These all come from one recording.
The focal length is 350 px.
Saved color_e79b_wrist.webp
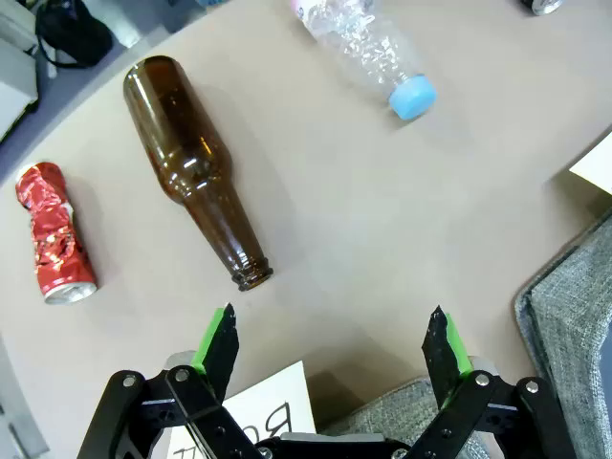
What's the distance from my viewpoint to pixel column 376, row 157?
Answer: 0.244 m
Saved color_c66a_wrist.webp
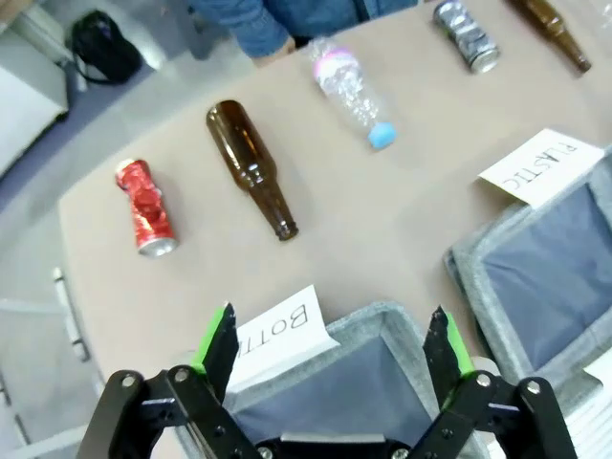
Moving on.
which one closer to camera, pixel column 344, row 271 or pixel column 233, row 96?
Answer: pixel column 344, row 271
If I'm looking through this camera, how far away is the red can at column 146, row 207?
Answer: 0.420 m
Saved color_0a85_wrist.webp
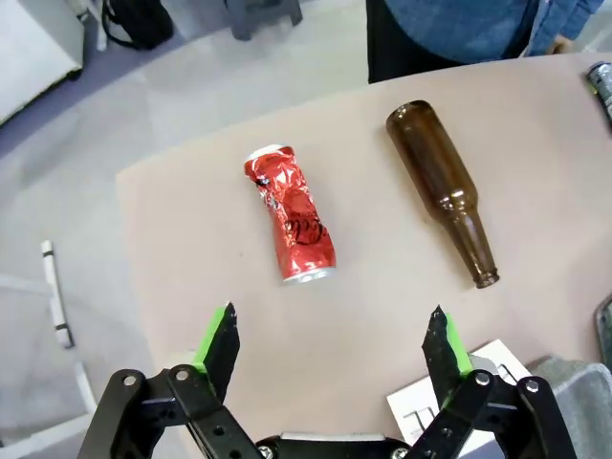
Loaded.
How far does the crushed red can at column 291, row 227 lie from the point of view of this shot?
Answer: 0.307 m
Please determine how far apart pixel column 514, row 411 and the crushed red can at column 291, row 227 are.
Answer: 0.245 m
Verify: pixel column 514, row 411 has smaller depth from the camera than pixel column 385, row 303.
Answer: yes
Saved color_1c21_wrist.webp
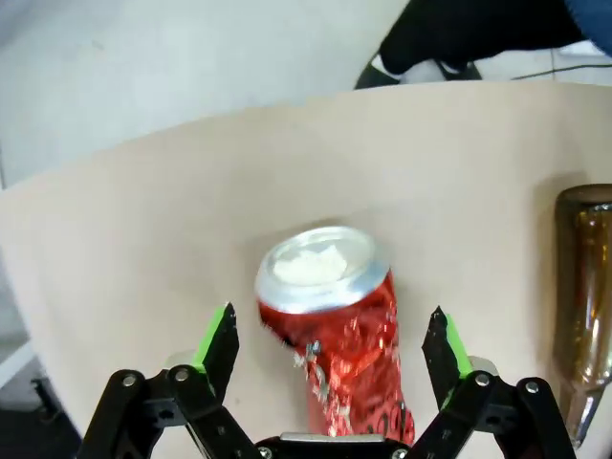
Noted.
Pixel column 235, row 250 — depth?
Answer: 0.160 m
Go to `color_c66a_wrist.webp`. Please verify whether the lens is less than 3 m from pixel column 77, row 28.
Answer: yes
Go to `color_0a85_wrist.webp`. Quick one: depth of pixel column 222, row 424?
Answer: 0.079 m
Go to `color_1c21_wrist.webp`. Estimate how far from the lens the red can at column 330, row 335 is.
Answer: 0.116 m
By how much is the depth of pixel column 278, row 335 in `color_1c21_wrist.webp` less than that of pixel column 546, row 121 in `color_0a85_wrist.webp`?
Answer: 0.238 m
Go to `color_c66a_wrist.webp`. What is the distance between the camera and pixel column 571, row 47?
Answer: 0.360 m
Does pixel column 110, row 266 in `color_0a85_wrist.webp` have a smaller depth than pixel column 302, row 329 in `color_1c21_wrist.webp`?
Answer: no
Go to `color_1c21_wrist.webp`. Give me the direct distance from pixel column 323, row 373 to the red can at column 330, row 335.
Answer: 0.020 m
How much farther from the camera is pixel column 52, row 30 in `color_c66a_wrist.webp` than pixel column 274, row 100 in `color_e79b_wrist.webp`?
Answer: 1.282 m
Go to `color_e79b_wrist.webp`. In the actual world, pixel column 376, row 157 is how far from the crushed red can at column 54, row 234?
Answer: 0.272 m
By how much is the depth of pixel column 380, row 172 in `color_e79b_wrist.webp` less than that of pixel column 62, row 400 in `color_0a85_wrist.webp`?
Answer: 0.970 m
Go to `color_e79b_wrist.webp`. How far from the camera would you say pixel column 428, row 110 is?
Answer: 0.241 m
